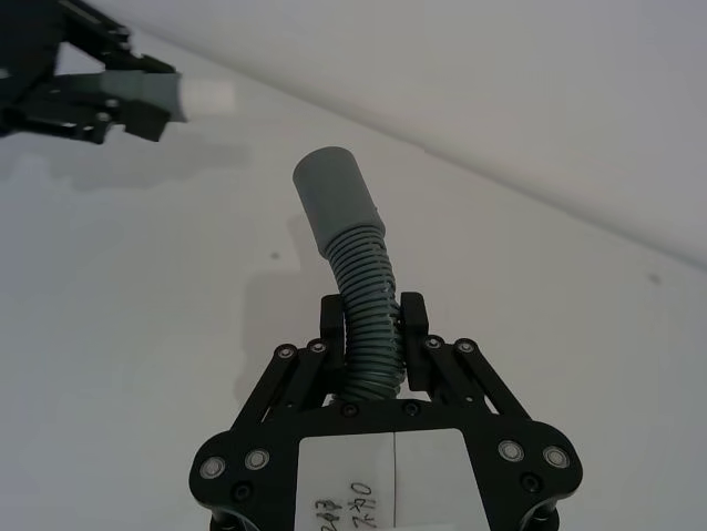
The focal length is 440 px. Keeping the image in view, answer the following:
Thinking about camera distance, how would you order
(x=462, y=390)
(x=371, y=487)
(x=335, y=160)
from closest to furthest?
(x=371, y=487)
(x=462, y=390)
(x=335, y=160)

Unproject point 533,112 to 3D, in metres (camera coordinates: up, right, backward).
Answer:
(0.101, 0.119, -0.286)

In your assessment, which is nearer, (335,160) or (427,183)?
(335,160)

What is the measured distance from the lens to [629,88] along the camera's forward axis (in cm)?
25.2

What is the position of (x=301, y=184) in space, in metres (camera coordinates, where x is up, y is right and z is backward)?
(0.032, -0.021, -0.174)

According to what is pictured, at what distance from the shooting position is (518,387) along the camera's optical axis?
21.8 cm

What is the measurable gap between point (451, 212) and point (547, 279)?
0.071 metres

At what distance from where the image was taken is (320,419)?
0.117 metres

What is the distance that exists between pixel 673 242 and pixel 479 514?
27.4 cm

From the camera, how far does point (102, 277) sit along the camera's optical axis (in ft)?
0.726

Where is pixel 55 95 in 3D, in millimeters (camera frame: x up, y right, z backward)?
(69, -122, -177)

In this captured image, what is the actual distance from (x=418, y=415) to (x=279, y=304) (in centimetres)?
12.5

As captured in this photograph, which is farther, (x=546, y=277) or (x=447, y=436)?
(x=546, y=277)

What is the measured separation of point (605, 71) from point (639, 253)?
0.375 feet

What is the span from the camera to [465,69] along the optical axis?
281 mm

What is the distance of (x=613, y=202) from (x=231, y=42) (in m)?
0.302

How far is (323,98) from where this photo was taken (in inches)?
12.87

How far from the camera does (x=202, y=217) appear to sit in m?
0.249

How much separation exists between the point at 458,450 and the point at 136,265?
0.190m

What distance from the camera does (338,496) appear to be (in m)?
0.099

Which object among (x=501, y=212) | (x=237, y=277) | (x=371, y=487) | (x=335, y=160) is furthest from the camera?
(x=501, y=212)

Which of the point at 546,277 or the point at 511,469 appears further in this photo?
the point at 546,277

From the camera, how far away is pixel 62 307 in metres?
0.210
